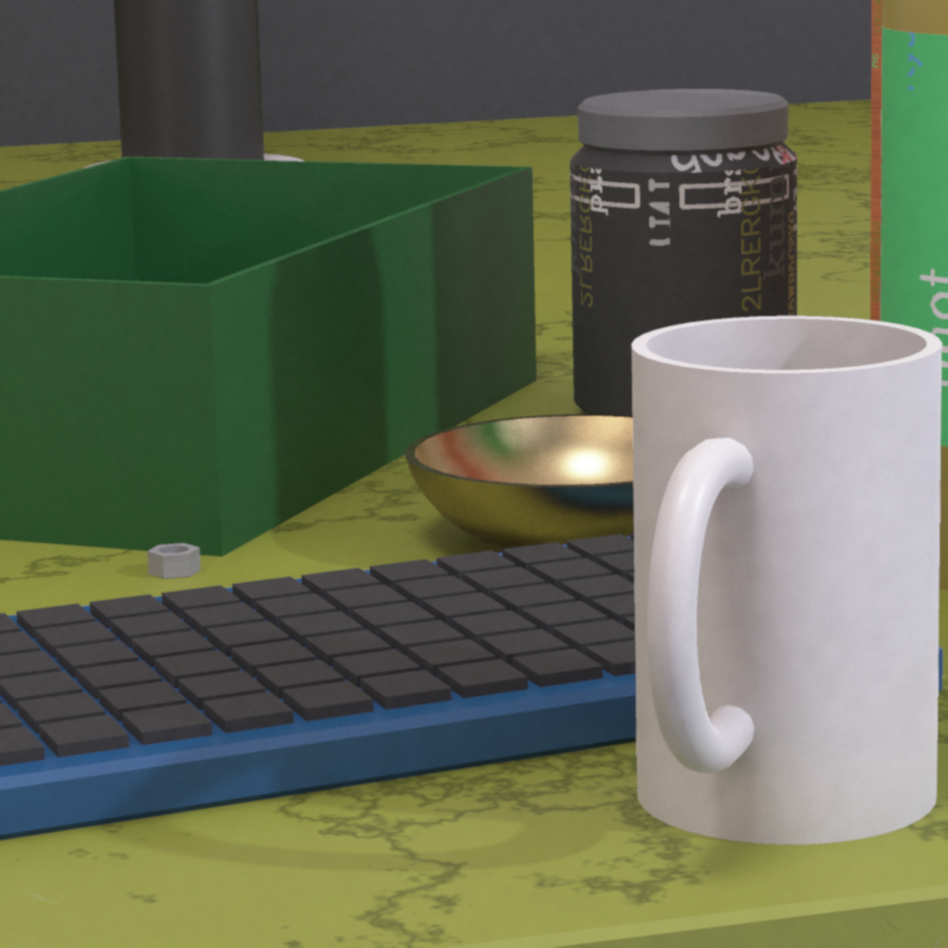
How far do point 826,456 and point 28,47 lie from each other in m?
1.34

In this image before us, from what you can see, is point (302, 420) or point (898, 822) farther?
point (302, 420)

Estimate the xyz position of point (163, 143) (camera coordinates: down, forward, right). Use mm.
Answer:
(-158, 1456, -149)

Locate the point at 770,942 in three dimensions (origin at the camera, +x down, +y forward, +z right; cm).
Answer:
(9.3, 60.0, 5.9)

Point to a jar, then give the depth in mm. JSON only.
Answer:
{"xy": [675, 224], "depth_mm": 1006}

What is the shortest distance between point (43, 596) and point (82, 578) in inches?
0.81

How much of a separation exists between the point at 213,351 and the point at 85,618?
134 millimetres

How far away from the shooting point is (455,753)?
685mm

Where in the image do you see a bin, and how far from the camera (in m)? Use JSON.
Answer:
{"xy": [250, 349], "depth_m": 0.891}

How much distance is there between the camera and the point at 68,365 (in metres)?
0.89

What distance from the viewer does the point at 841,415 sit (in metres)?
0.62

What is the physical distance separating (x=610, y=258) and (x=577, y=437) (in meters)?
0.11

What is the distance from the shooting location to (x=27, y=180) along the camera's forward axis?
1729mm

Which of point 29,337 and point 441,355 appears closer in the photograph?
point 29,337

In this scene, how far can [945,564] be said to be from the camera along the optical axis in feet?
2.71

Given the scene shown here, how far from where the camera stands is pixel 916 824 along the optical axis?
2.118 feet

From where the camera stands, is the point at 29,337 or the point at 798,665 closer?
the point at 798,665

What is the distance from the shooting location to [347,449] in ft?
3.16

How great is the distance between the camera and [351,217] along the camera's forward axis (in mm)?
1135
